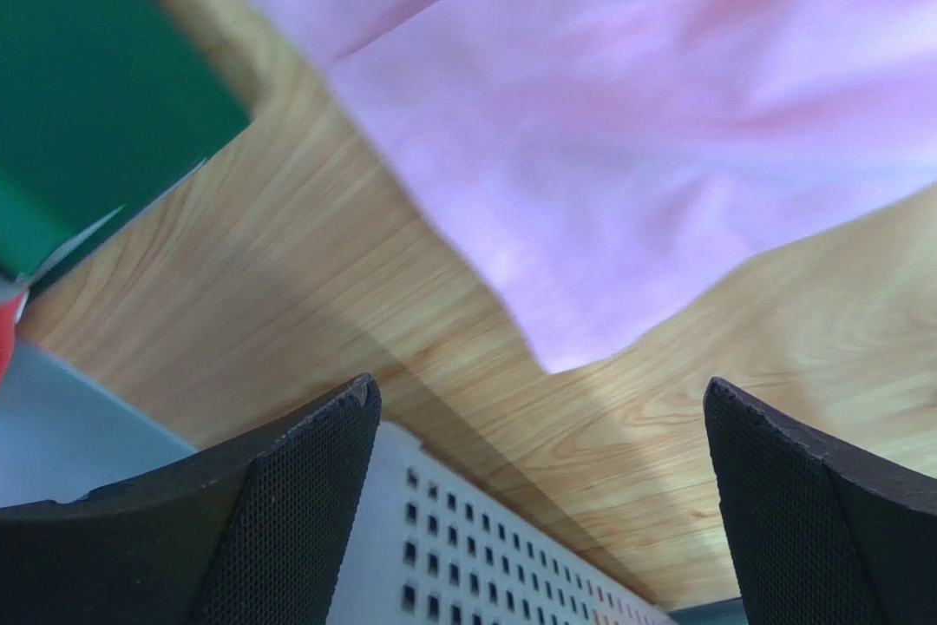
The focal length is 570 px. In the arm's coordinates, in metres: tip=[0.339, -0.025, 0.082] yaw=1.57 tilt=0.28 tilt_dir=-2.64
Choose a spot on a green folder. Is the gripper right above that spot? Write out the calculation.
Green folder: at (71, 117)
Spot straight below the gripper: (569, 254)
Gap right in the picture ≈ -0.116 m
Gap up in the picture ≈ 0.063 m
Picture right, in the arm's axes = (cos(yaw), sin(yaw)) = (cos(1.57), sin(1.57)) = (0.001, 1.000)
Picture up, in the arm's axes = (-sin(yaw), cos(yaw)) = (-1.000, 0.001)
Move = gap right · picture right + gap up · picture up = -0.116 · (0.001, 1.000) + 0.063 · (-1.000, 0.001) = (-0.063, -0.116) m
New position = tip + move = (0.339, -0.025) + (-0.063, -0.116) = (0.276, -0.141) m
Length of the move = √((-0.063)² + (-0.116)²) = 0.132 m
Lined up (within 0.02 m)? 0.132 ≥ 0.02, so no
